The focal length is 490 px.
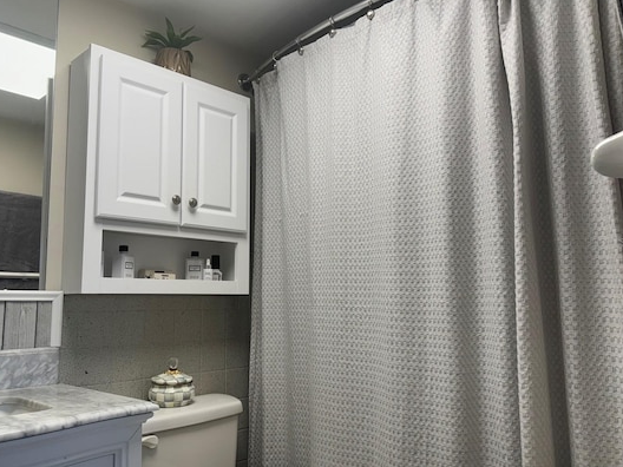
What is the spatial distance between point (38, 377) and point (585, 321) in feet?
5.14

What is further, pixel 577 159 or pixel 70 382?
pixel 70 382

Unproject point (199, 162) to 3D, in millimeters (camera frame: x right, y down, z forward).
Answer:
(-416, -265, 1808)

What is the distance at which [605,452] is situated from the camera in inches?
44.2

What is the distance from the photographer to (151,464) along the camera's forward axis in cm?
151

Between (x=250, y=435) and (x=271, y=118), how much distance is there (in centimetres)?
131

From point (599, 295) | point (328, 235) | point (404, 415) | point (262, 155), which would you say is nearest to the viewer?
point (599, 295)

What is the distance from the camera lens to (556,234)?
1.25m

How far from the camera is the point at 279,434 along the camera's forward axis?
1.84 m

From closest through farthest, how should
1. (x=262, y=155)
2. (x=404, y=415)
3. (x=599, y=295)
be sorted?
(x=599, y=295) → (x=404, y=415) → (x=262, y=155)

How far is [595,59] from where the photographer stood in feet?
3.98

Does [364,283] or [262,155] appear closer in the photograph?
[364,283]

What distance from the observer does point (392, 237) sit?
153cm

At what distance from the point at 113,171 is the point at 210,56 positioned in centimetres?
85

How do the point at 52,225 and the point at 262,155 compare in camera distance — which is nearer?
the point at 52,225

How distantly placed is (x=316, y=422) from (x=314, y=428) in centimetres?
2

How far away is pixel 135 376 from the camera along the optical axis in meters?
1.77

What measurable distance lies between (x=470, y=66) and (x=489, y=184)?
0.37 meters

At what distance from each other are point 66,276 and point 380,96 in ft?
3.90

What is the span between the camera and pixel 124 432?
116 centimetres

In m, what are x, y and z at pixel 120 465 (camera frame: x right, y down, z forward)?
(-0.46, 0.56, 1.15)

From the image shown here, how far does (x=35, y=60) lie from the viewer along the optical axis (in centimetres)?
162

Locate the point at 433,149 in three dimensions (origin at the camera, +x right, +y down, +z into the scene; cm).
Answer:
(36, -25, 146)
